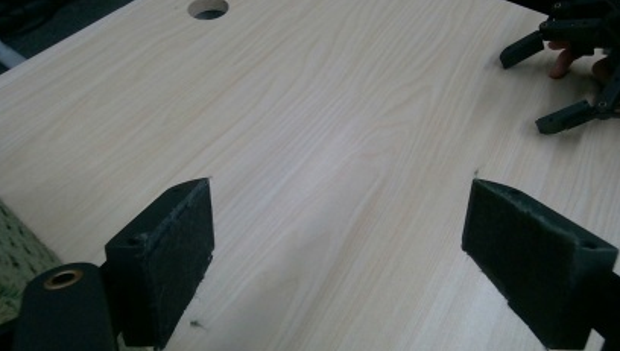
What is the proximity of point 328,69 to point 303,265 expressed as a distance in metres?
0.211

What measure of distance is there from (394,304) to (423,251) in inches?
1.84

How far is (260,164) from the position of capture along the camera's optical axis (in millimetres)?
283

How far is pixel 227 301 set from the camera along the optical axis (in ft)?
0.736

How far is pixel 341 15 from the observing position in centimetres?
40.1

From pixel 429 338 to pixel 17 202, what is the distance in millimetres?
324

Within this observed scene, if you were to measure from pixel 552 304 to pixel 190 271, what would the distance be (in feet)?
0.261

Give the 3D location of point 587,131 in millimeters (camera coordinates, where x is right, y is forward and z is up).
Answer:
(270, 318, 43)

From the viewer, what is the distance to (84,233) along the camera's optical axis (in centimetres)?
24.5

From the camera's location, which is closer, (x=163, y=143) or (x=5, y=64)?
(x=163, y=143)

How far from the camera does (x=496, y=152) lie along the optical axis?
30.0 centimetres

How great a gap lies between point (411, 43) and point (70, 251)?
0.385 m

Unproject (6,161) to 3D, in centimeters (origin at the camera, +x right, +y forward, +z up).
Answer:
(-25.7, 27.5, 1.2)

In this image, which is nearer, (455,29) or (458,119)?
(458,119)

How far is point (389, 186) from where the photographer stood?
0.277m

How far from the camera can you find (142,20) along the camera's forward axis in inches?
15.04

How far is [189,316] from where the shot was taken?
0.715ft

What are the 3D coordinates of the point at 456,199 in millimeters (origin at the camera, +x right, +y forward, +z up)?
(122, 273, -20)

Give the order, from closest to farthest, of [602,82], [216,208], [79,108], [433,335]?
[433,335], [216,208], [79,108], [602,82]

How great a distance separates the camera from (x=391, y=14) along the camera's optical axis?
1.334 feet

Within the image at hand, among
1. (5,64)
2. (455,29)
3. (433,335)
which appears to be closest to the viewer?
(433,335)

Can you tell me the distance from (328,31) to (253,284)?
296 millimetres

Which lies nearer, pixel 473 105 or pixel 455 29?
pixel 473 105
